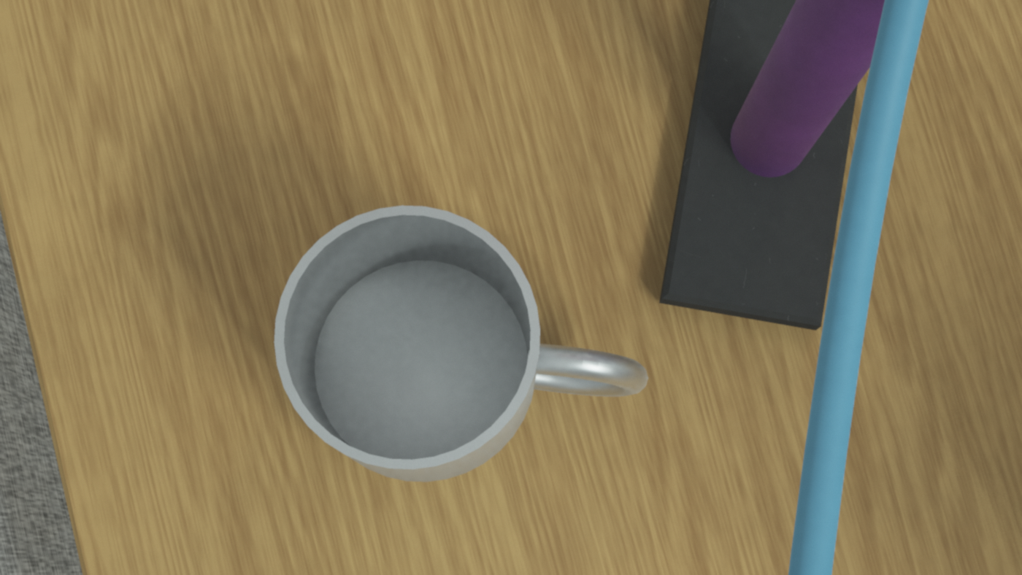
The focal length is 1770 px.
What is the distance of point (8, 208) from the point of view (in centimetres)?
64.3

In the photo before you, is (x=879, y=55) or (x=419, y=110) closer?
(x=879, y=55)

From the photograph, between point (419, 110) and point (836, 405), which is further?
point (419, 110)

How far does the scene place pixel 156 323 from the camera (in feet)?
2.090

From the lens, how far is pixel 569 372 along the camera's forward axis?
557 mm

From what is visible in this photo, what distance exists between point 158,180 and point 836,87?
0.261 meters

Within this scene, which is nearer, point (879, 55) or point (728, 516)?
point (879, 55)

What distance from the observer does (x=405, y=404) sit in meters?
0.628

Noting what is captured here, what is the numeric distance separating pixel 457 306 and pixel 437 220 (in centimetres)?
8.3

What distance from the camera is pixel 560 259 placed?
640 millimetres

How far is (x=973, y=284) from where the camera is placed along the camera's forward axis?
639mm

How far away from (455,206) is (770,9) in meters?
0.134

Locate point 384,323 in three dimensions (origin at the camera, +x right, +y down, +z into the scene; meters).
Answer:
(-0.045, 0.013, 0.633)

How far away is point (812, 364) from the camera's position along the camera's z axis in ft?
2.081

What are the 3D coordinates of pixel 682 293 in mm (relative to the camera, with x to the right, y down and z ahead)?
(60, 2, 623)

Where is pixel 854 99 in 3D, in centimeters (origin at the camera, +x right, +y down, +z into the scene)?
(12.4, -6.8, 63.5)

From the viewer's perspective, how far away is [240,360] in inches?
25.00

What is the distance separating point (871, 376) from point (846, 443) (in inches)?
9.80

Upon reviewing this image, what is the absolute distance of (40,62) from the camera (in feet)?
2.138

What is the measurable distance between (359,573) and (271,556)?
0.032m

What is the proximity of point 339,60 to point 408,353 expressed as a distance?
11.2 centimetres
